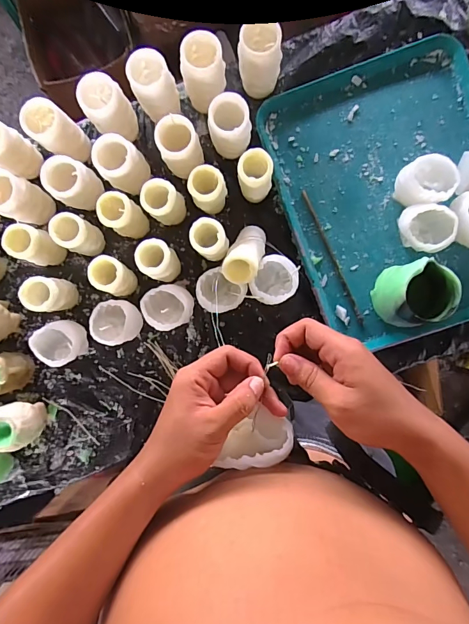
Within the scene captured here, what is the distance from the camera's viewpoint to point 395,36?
0.630 metres

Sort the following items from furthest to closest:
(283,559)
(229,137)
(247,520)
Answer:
1. (229,137)
2. (247,520)
3. (283,559)

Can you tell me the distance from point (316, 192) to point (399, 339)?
270 mm

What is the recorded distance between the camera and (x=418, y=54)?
0.613m

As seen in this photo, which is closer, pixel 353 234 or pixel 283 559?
pixel 283 559

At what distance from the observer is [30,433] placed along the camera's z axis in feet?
1.926

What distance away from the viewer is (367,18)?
2.086ft

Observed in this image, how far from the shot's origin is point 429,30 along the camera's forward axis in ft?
2.036

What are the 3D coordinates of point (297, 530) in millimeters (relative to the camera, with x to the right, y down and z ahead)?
(46, 161, 283)

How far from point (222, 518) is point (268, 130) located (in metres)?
0.576

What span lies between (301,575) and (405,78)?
0.700 m

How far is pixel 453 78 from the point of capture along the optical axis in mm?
613

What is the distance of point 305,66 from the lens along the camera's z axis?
639 millimetres

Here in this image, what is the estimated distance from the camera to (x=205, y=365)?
333 mm

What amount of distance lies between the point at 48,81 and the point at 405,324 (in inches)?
46.37

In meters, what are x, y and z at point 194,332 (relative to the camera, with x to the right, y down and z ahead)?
(-0.067, 0.034, 0.646)

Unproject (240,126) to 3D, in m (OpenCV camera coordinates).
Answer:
(0.009, -0.267, 0.551)

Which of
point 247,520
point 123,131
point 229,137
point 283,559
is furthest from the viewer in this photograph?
point 123,131

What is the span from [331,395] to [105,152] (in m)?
0.461

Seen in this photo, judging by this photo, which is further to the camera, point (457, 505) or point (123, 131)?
point (123, 131)

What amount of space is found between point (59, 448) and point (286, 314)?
1.443ft

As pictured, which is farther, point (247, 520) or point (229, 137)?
point (229, 137)

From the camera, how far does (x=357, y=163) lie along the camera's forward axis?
0.621 metres
